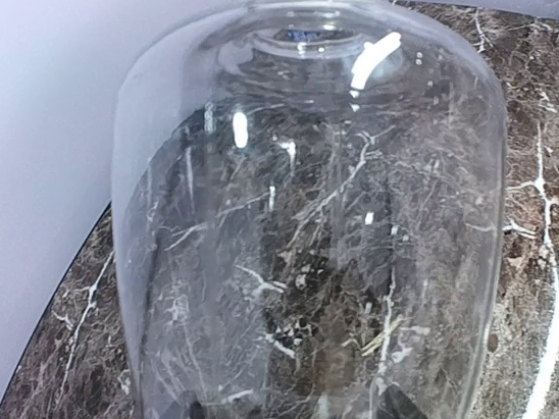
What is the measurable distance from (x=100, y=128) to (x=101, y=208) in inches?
5.48

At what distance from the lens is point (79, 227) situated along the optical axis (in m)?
0.536

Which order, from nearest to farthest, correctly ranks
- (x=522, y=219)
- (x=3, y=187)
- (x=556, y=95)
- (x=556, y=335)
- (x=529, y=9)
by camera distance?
(x=556, y=335) → (x=522, y=219) → (x=556, y=95) → (x=3, y=187) → (x=529, y=9)

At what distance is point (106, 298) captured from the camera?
1.452 feet

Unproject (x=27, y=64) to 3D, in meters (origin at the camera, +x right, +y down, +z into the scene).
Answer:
(-0.371, -0.215, 0.394)

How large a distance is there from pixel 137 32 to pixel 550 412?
76.2cm

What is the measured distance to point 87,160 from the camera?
0.524m

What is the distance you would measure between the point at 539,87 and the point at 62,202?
752mm

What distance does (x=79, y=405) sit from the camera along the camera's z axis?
0.362 m

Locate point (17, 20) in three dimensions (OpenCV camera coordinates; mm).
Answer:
(-378, -275, 358)

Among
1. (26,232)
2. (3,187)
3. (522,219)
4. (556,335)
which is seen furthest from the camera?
(26,232)

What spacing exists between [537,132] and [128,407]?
0.601 m

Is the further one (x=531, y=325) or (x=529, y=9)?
(x=529, y=9)

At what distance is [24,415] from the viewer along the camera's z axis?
37.8 centimetres

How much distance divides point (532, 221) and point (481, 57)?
29.4 cm

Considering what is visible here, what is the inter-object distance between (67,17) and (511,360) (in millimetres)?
709

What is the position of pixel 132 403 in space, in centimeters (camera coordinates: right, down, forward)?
(-17.3, 22.5, 34.2)

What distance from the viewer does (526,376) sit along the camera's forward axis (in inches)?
9.04

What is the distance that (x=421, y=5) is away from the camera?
58.0 centimetres

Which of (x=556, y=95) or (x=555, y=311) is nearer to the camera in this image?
(x=555, y=311)

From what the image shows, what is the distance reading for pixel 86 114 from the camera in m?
0.501

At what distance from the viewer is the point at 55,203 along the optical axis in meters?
0.491

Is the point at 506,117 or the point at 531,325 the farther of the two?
the point at 506,117
